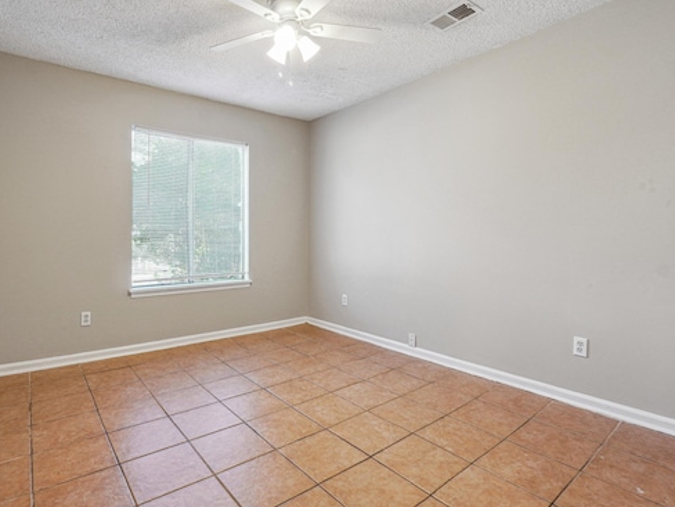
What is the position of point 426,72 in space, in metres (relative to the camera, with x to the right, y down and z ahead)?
(0.78, -1.62, 3.45)

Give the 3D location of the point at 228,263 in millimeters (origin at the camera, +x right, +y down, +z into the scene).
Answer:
(-1261, 118, 4231)

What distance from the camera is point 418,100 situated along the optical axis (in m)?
3.59

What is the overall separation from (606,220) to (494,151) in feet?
3.01

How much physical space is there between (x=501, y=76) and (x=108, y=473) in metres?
3.62

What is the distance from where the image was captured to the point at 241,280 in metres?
4.29

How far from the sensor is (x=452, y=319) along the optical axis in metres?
3.40

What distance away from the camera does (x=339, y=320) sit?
14.8 ft

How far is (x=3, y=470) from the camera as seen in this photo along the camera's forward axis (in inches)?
67.9

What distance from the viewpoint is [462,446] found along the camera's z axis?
2.17m

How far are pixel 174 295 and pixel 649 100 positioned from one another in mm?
3992

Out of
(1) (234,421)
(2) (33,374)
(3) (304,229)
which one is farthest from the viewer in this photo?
(3) (304,229)

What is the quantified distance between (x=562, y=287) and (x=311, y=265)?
282cm

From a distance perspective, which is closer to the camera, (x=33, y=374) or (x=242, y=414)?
(x=242, y=414)

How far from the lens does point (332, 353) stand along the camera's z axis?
146 inches

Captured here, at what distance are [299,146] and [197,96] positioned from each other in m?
1.39

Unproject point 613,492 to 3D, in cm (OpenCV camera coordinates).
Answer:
(124, 108, 185)

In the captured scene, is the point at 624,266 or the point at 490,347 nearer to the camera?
the point at 624,266

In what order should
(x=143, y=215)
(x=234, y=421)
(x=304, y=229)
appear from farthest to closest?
(x=304, y=229)
(x=143, y=215)
(x=234, y=421)

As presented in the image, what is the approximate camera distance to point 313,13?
83.1 inches

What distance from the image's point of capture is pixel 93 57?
2.89 meters

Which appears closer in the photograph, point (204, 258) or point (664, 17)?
point (664, 17)

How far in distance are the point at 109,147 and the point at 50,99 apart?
566mm
